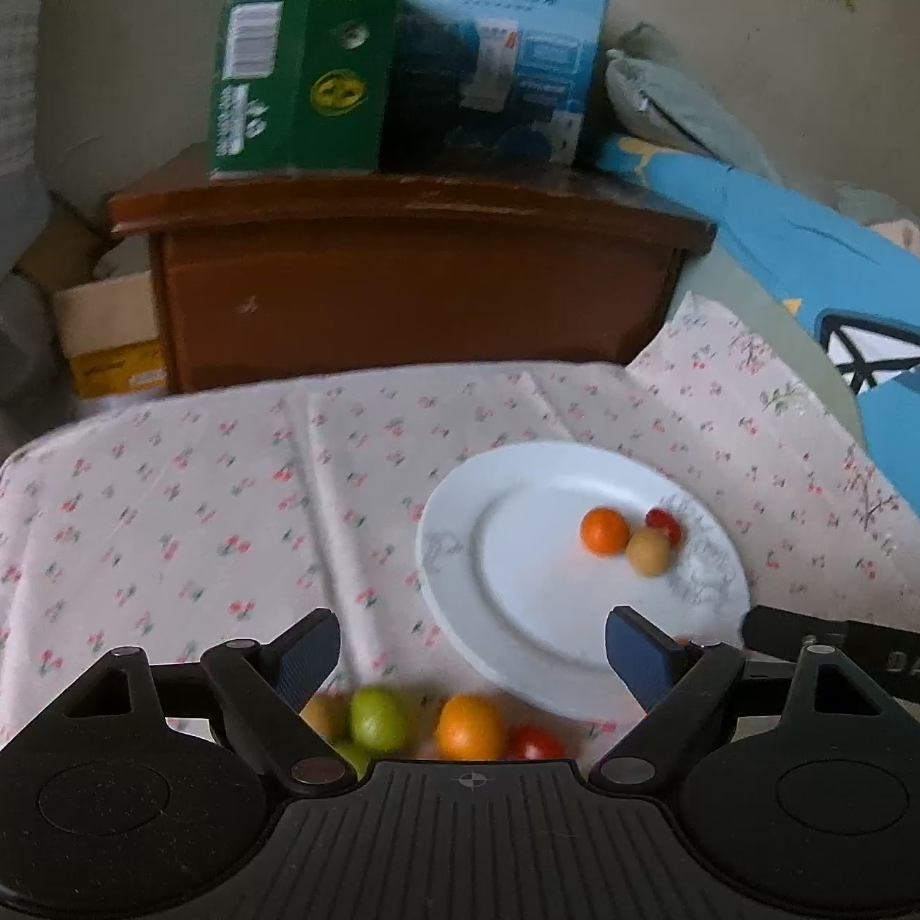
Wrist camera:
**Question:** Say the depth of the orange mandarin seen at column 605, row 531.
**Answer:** About 30.1 centimeters

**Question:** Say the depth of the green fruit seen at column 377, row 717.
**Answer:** About 20.1 centimeters

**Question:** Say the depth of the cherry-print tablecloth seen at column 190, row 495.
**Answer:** About 29.9 centimeters

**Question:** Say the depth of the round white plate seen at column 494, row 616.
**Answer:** About 26.5 centimeters

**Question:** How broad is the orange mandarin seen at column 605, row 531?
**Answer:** About 3.1 centimeters

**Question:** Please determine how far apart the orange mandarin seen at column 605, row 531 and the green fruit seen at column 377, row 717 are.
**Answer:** About 16.8 centimeters

